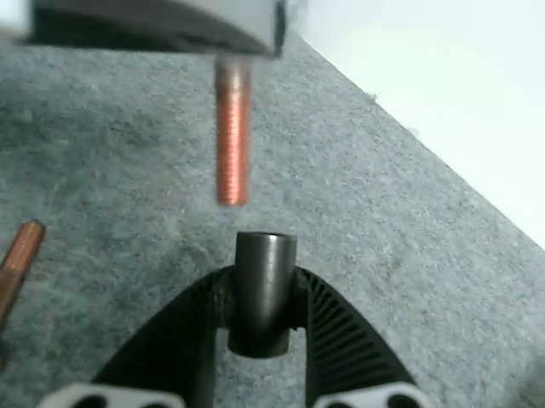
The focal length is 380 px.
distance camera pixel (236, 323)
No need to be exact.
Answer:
Around 11 cm.
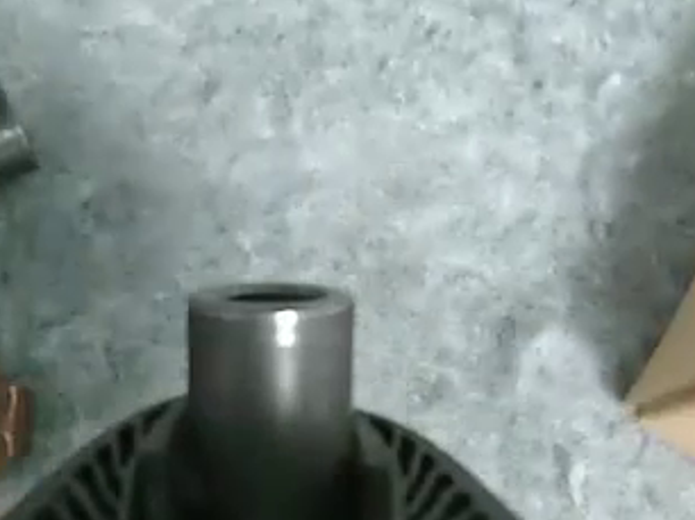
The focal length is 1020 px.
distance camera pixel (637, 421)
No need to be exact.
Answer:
Around 19 cm.
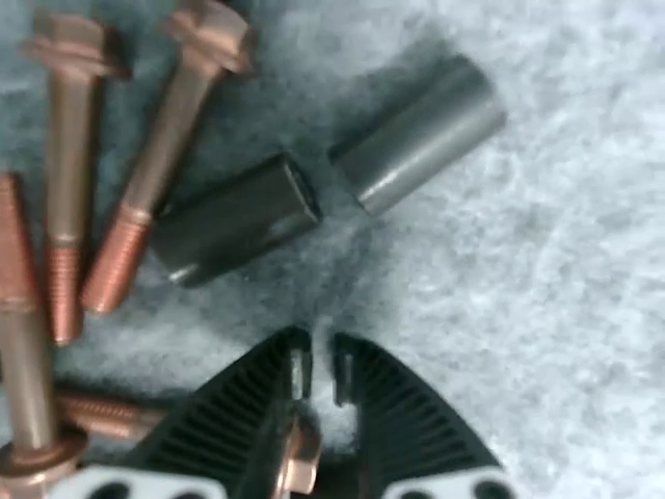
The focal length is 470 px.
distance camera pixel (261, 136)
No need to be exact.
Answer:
Around 10 cm.
